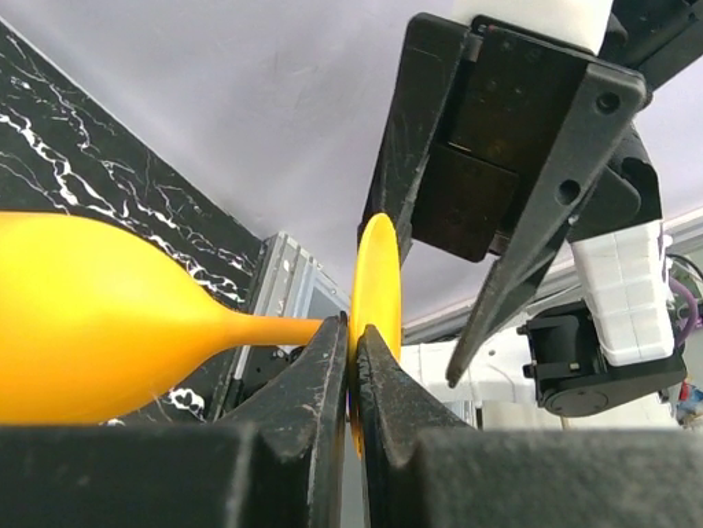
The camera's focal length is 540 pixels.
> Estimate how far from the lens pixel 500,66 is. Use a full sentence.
In this image, the depth of pixel 500,66 is roughly 0.198 meters.
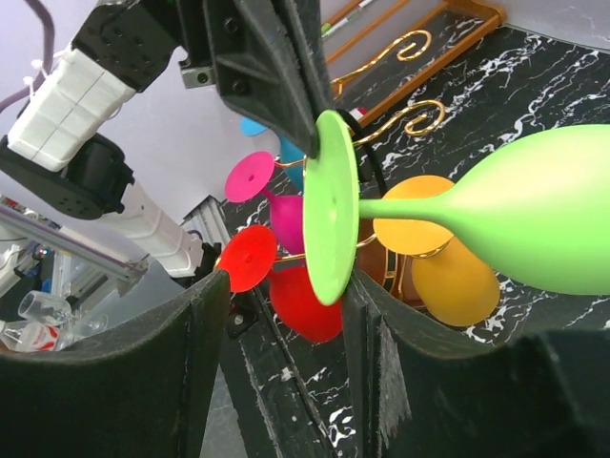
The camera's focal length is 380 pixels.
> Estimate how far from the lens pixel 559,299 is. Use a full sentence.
In this image, the depth of pixel 559,299 is roughly 0.458 meters.
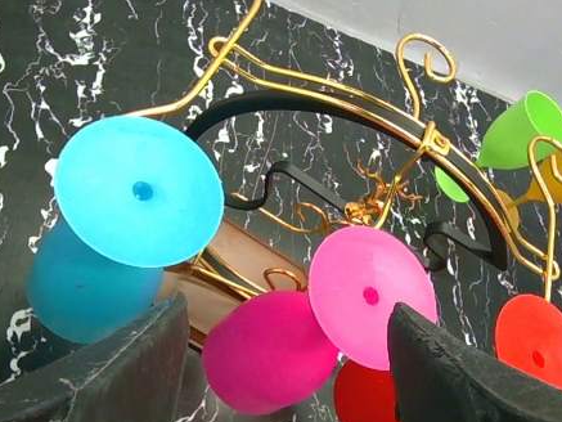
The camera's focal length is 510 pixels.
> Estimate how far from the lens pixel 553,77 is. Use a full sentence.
In this image, the depth of pixel 553,77 is roughly 0.920 meters.
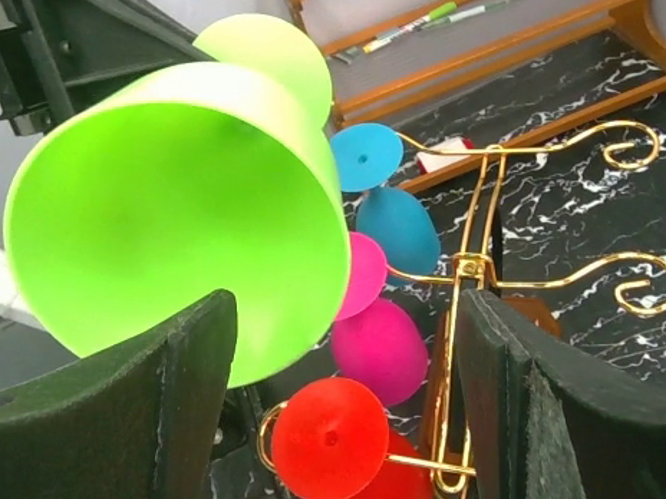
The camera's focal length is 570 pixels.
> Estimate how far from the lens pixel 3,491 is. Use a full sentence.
In this image, the depth of pixel 3,491 is roughly 0.057 meters.
